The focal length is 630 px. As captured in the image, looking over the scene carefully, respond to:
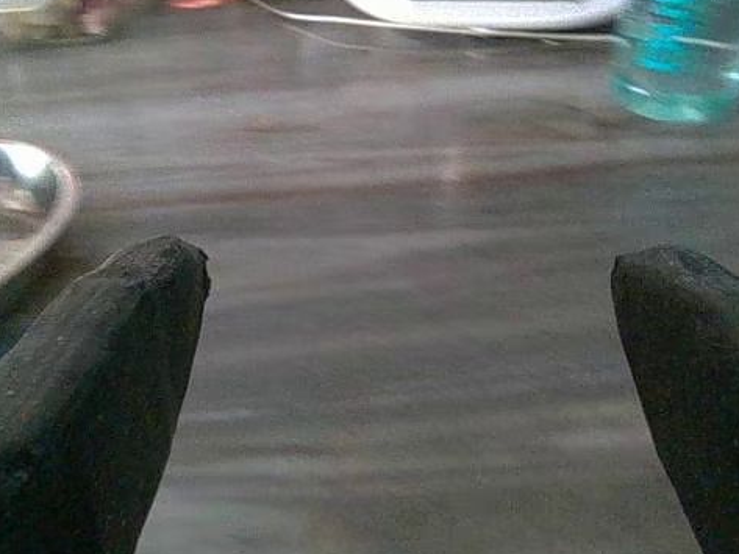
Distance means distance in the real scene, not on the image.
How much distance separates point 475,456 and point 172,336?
0.120 m

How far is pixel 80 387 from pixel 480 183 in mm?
253

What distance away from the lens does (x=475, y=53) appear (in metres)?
0.425

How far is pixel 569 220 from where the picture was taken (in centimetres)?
26.8

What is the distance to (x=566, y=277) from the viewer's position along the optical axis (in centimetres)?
23.9

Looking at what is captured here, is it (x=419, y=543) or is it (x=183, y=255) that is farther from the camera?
(x=419, y=543)

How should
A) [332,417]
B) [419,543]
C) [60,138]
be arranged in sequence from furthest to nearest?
1. [60,138]
2. [332,417]
3. [419,543]

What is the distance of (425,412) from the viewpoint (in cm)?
19.5

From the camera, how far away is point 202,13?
55.1cm

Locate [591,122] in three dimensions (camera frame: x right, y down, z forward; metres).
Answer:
(0.120, -0.084, 0.336)

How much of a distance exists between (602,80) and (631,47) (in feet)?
0.170

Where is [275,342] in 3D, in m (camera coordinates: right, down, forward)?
(-0.033, 0.023, 0.223)

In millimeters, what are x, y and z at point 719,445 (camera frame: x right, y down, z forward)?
(40, 19, 74)

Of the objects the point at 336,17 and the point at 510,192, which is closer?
the point at 510,192

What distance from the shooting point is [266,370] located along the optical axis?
213 millimetres

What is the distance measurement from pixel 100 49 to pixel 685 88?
1.405ft

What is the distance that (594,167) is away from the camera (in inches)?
11.84

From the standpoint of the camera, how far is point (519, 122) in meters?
0.342

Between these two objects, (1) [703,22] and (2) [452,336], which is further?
(1) [703,22]

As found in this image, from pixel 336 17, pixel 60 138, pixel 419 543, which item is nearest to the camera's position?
pixel 419 543

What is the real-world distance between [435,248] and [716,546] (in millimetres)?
187

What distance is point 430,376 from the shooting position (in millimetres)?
206

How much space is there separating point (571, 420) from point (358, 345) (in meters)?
0.072
